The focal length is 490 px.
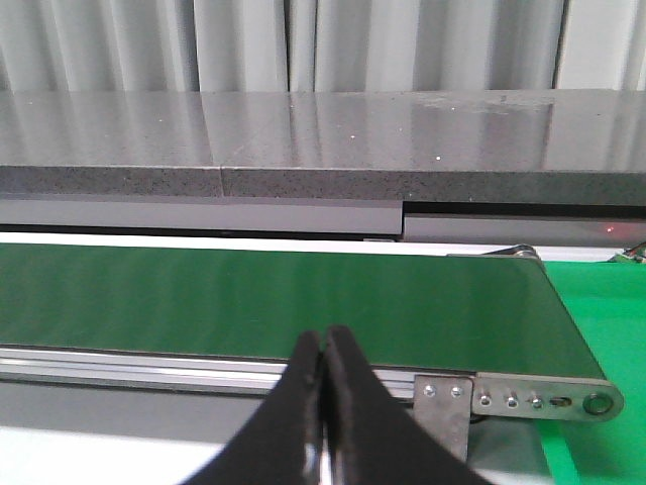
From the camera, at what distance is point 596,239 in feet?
1.970

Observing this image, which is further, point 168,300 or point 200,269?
point 200,269

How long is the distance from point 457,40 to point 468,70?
0.071 metres

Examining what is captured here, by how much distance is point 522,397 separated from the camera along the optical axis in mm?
287

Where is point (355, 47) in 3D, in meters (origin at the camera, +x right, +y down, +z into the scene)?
(0.069, -0.438, 1.183)

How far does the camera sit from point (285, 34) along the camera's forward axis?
1.186 m

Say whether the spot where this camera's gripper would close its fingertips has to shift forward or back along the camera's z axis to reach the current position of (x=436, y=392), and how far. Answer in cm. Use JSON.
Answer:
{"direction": "forward", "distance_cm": 18.1}

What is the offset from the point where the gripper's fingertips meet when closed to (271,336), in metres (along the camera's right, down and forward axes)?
(-0.039, 0.040, 0.219)

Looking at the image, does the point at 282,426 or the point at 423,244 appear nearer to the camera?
the point at 282,426

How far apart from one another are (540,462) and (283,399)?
30.1 centimetres

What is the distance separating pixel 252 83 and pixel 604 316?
97.4 cm

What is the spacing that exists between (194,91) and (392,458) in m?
1.293

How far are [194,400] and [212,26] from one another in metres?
1.016

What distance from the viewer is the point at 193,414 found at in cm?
37.4

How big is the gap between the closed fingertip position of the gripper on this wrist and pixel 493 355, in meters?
0.221

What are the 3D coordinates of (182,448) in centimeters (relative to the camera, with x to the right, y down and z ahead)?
(-10.0, 15.0, 34.5)

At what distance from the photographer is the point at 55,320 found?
36.4 centimetres

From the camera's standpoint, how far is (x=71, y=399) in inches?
15.46

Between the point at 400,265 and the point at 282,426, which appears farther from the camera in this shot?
the point at 400,265

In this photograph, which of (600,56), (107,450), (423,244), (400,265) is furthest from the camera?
(600,56)

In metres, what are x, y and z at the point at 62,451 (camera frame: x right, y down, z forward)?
(-0.184, 0.152, 0.346)

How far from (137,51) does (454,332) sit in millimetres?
1160

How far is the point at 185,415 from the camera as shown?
0.373 meters

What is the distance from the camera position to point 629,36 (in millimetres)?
1062

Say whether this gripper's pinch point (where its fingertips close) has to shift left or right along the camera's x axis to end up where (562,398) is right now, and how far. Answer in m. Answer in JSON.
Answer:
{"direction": "right", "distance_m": 0.135}

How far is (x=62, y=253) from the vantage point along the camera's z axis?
1.529 feet

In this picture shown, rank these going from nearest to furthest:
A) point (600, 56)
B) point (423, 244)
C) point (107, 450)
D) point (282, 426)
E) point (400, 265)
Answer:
point (282, 426) < point (107, 450) < point (400, 265) < point (423, 244) < point (600, 56)
